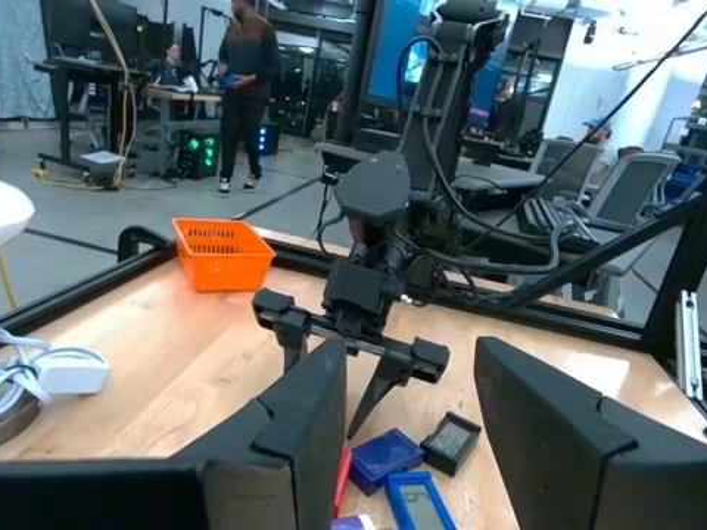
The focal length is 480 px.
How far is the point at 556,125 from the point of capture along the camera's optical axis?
448.8 centimetres

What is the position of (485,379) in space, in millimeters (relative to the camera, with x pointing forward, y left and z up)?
(97, -27, -23)

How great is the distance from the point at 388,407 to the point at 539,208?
0.87 meters

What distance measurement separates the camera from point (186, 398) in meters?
0.43

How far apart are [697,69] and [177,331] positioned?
501.1 cm

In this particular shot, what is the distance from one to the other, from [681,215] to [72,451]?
75.2cm

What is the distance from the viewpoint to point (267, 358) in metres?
0.51

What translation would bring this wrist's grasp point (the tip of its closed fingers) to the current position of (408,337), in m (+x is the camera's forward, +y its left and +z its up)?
(0.508, -0.059, -0.074)

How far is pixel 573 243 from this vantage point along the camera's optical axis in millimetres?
934

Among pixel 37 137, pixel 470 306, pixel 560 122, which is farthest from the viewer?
pixel 37 137

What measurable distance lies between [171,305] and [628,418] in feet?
1.91

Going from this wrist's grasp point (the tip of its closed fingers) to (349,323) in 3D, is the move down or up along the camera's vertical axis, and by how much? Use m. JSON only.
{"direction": "down", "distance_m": 0.031}

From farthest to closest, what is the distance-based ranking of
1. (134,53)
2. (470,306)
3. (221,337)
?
1. (134,53)
2. (470,306)
3. (221,337)

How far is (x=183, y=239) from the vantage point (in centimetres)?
65.0

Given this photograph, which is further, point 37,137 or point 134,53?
point 37,137

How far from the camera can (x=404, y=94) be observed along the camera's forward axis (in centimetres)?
119.5

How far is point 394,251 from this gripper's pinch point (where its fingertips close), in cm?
33.4

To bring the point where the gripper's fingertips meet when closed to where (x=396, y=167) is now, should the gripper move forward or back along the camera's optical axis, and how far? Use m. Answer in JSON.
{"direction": "forward", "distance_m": 0.308}

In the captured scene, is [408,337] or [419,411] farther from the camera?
[408,337]

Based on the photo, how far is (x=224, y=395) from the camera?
1.441 feet

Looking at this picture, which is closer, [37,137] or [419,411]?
[419,411]

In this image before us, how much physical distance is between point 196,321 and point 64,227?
10.361 ft

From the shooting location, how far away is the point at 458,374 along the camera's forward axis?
0.55 meters

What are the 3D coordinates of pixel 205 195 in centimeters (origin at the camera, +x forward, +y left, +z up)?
(446.2, 137.3, 64.9)

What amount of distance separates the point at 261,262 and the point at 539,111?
4.48 metres

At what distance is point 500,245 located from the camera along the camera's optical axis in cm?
102.4

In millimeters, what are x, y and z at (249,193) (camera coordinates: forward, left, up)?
(4766, 1029, 708)
